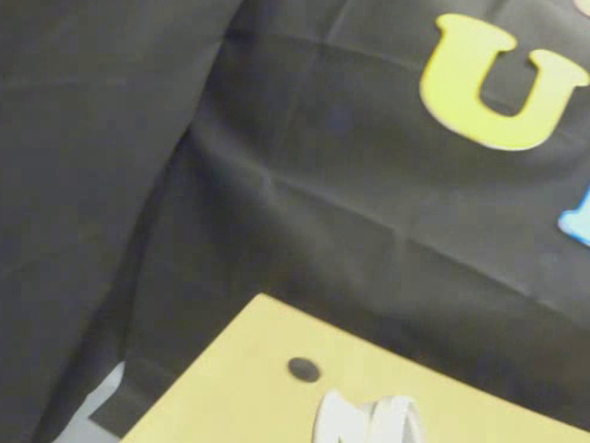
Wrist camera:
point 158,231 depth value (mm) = 1066
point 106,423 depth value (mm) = 963
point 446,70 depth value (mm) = 752
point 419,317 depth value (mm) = 832
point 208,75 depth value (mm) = 948
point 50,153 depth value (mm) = 597
